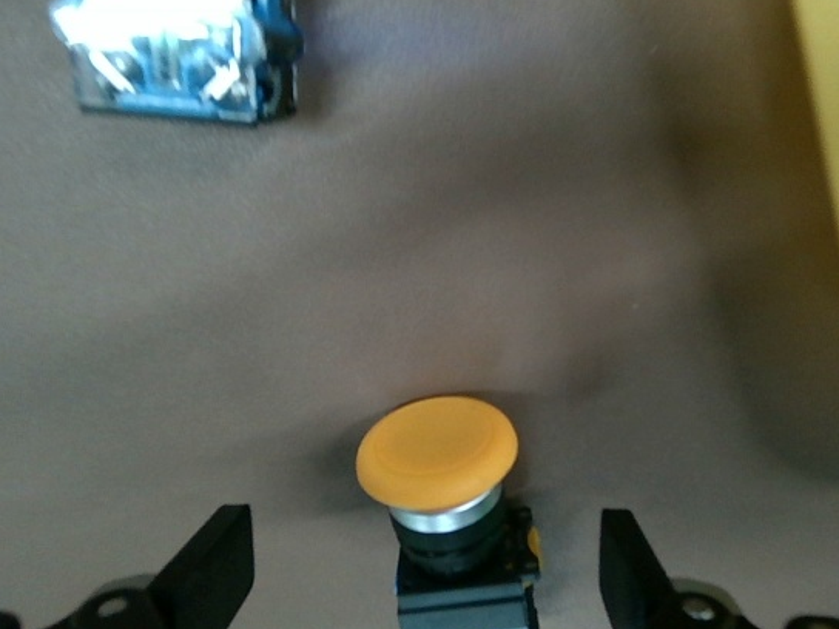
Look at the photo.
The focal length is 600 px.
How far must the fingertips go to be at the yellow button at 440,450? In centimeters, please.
3.8 cm
